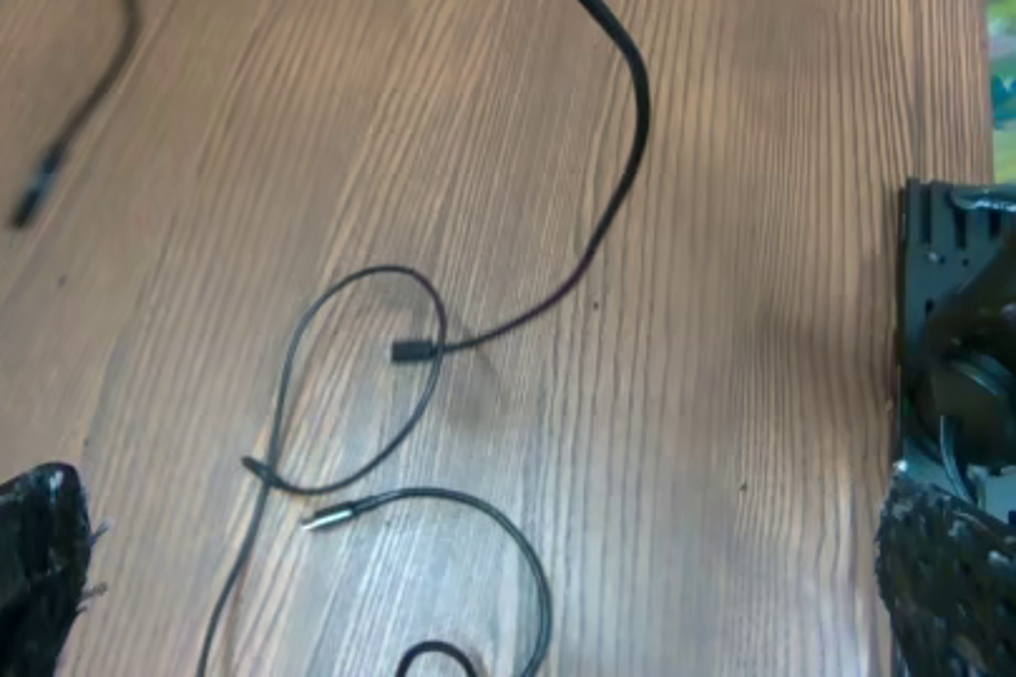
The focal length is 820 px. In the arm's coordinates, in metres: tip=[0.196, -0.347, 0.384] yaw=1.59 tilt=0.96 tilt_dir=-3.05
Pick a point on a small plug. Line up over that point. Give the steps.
Small plug: at (413, 351)
Going straight down, the gripper lands at: (566, 639)
Gap right in the image ≈ -0.092 m
Gap up in the image ≈ 0.164 m
Image right, in the arm's axes = (cos(yaw), sin(yaw)) = (cos(1.59), sin(1.59)) = (-0.019, 1.000)
Image up, in the arm's axes = (-sin(yaw), cos(yaw)) = (-1.000, -0.019)
Move = gap right · image right + gap up · image up = -0.092 · (-0.019, 1.000) + 0.164 · (-1.000, -0.019) = (-0.162, -0.095) m
Goal = tip + move = (0.196, -0.347) + (-0.162, -0.095) = (0.034, -0.442) m
Length of the move = √((-0.162)² + (-0.095)²) = 0.188 m
Lined up before moving (within 0.02 m)? 0.188 ≥ 0.02, so no
